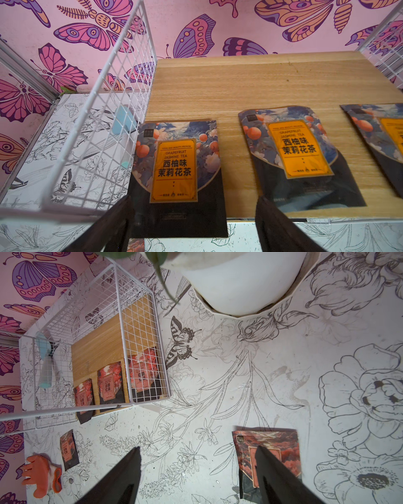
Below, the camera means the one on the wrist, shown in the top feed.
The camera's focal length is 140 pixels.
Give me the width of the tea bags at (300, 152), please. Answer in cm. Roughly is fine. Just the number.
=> 8
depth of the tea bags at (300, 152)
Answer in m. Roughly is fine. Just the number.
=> 0.13
